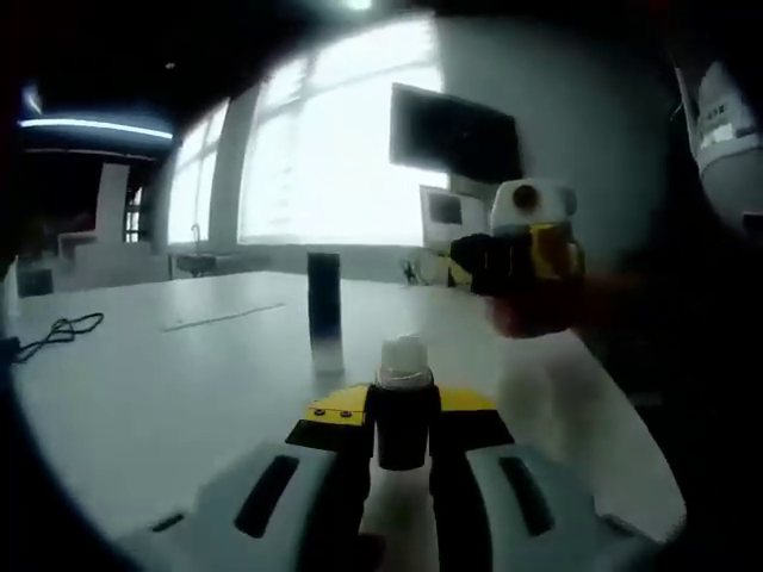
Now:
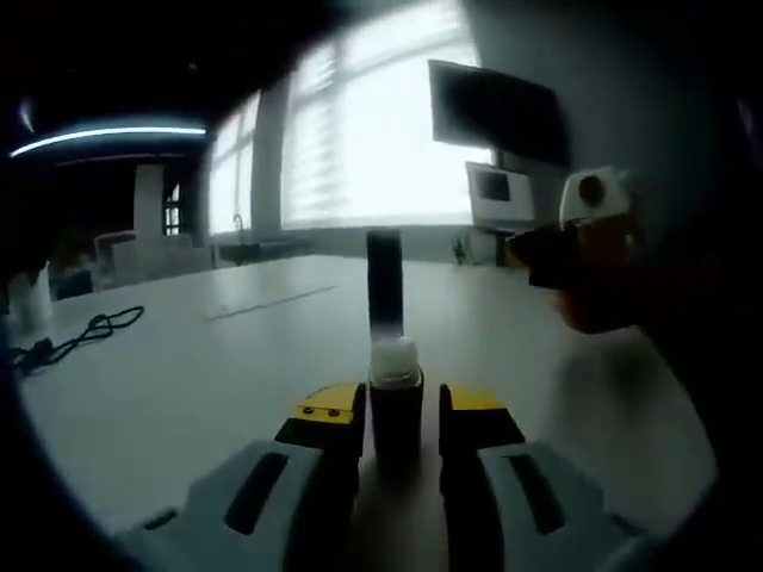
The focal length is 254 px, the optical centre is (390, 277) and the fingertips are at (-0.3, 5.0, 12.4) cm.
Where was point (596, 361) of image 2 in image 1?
[541, 375]
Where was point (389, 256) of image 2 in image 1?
[330, 279]
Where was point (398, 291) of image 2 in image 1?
[337, 309]
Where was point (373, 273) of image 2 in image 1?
[313, 292]
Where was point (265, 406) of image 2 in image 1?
[228, 420]
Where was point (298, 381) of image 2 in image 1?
[258, 396]
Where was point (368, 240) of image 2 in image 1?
[312, 263]
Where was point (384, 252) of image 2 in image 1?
[326, 275]
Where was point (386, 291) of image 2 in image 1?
[328, 309]
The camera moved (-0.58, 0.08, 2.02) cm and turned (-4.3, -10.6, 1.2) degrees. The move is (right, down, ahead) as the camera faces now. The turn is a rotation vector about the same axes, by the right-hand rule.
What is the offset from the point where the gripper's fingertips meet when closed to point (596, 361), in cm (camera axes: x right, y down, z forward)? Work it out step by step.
In image 1: (541, 375)
Lens distortion: too large to triangulate
Depth ≈ 19.4 cm
Right of the camera ≈ 22.3 cm
Down from the camera ≈ 9.1 cm
From the fingertips = (right, down, depth) − fingertips = (22.3, 9.1, 19.4) − (-0.3, 5.0, 12.4) = (22.6, 4.1, 7.0) cm
If I closed now, would that point be between the fingertips? no
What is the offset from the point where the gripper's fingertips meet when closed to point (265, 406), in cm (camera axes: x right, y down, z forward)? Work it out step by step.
In image 1: (228, 420)
Lens distortion: too large to triangulate
Depth ≈ 17.4 cm
Right of the camera ≈ -10.5 cm
Down from the camera ≈ 10.9 cm
From the fingertips = (right, down, depth) − fingertips = (-10.5, 10.9, 17.4) − (-0.3, 5.0, 12.4) = (-10.2, 5.9, 5.0) cm
If I closed now, would that point be between the fingertips? no
